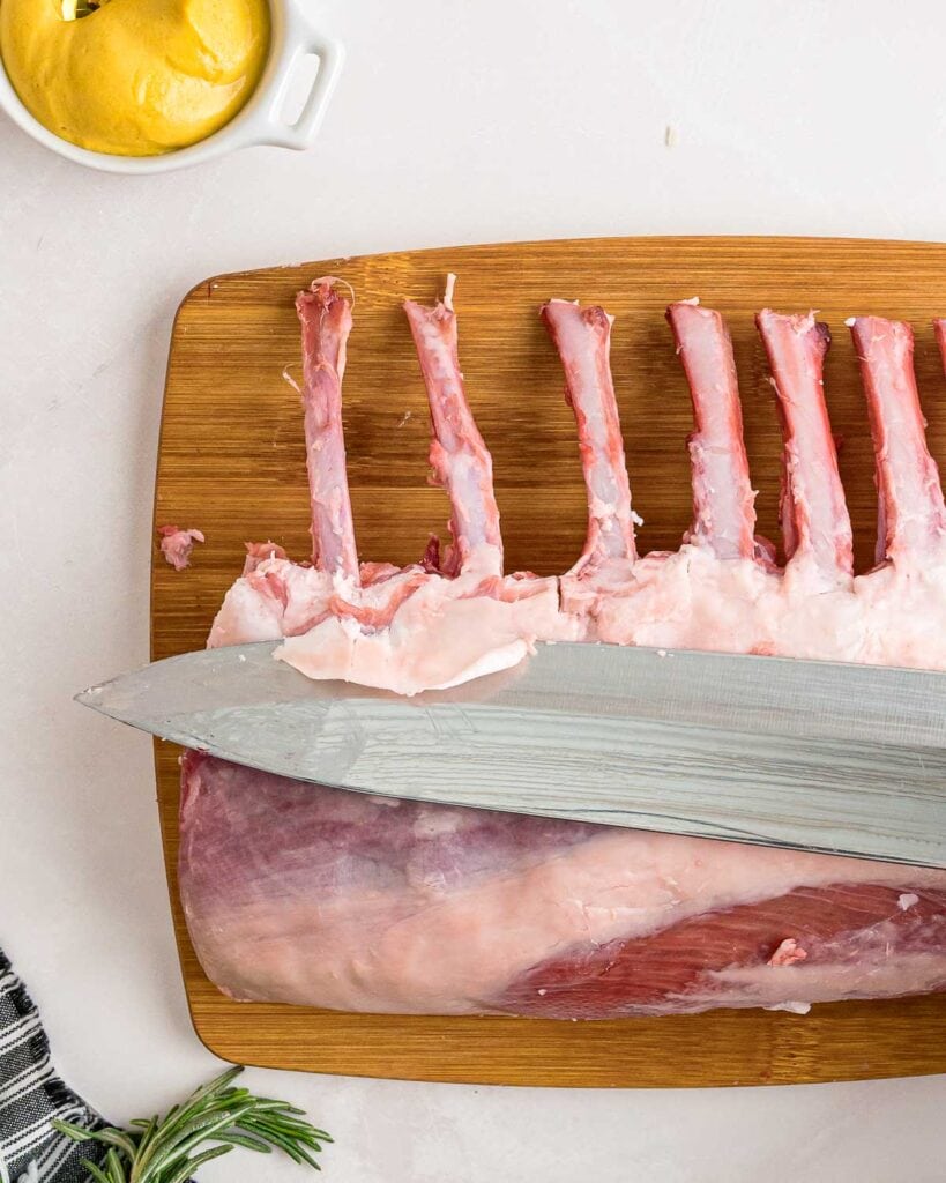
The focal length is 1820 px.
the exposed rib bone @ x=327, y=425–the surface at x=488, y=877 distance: 119mm.
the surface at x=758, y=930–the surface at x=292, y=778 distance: 118mm.
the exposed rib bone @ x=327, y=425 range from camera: 455mm.
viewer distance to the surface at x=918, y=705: 431mm.
